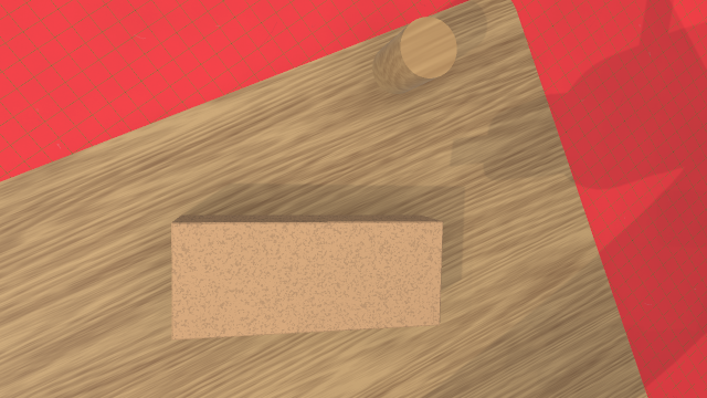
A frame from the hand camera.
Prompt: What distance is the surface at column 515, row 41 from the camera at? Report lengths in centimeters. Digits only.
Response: 31.6

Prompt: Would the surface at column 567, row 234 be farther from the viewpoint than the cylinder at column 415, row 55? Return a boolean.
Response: True

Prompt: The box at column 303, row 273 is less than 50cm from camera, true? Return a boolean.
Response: True

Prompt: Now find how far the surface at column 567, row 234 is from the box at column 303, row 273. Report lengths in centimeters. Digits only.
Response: 19.5

